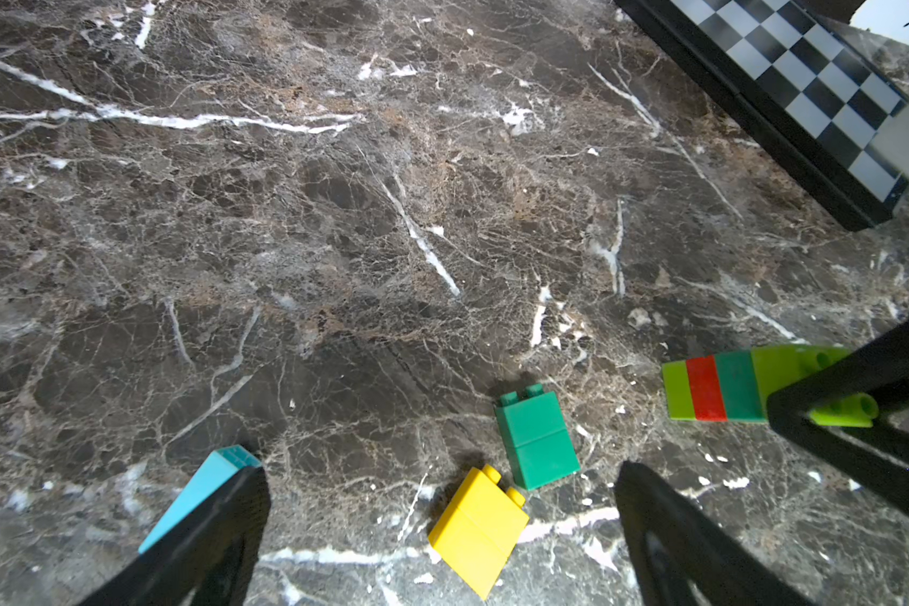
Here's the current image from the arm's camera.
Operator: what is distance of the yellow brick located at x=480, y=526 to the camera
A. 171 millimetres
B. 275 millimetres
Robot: A
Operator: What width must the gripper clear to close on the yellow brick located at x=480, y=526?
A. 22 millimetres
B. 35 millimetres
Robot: B
